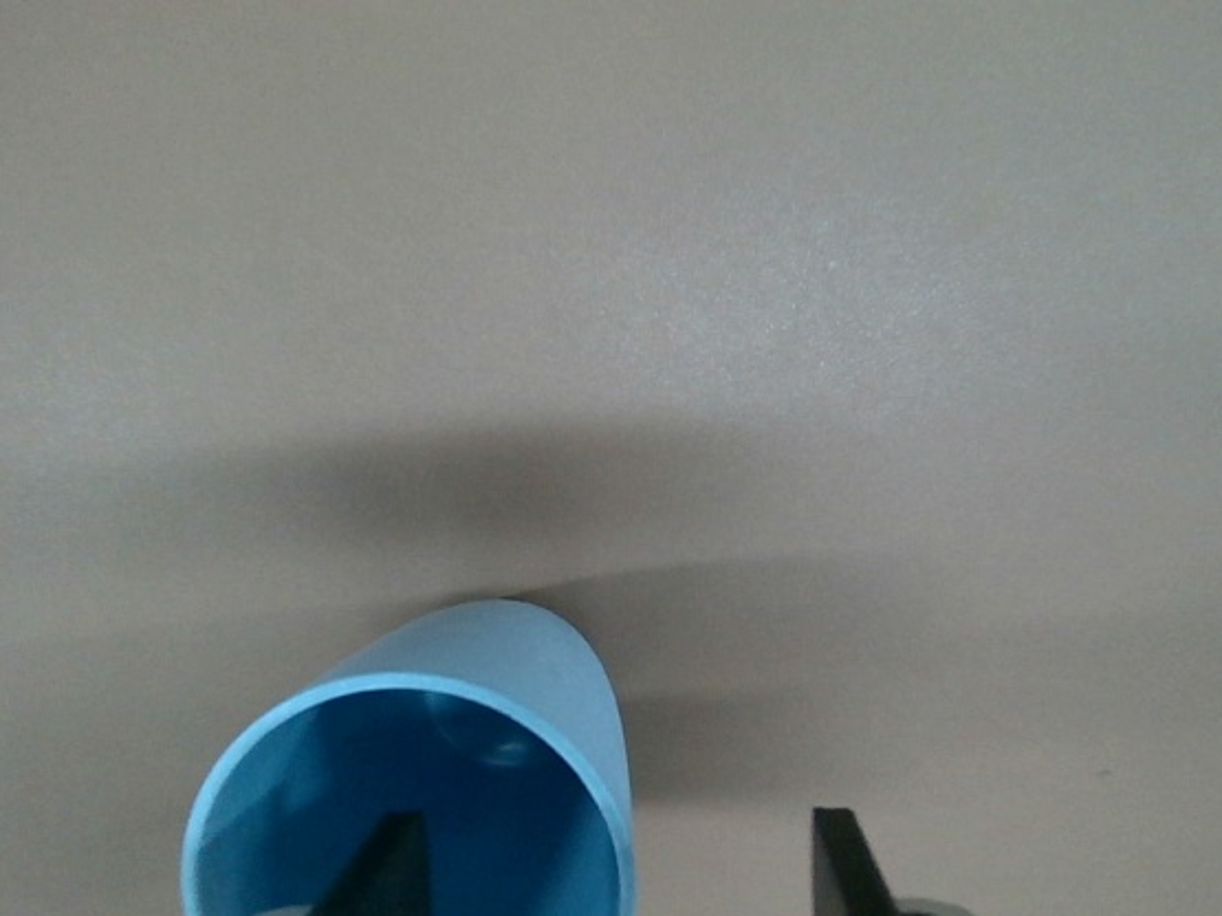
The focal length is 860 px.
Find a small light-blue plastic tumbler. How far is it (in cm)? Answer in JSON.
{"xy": [540, 890], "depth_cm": 19.4}
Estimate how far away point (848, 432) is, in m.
0.232
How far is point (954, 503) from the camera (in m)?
0.235
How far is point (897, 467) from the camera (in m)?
0.234
